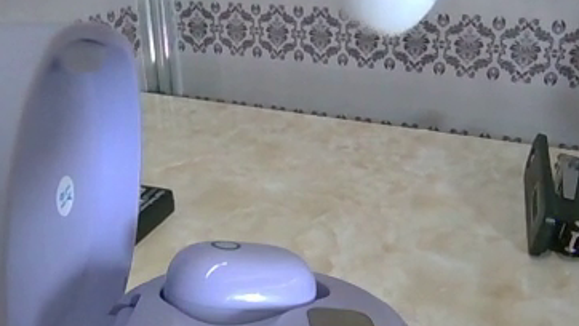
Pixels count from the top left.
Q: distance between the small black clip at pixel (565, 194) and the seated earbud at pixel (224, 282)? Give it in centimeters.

45.9 centimeters

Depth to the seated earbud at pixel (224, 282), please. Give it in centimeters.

8.2 centimeters

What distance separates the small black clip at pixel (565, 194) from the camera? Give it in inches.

18.7 inches

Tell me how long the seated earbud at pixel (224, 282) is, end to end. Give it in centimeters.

2.0 centimeters

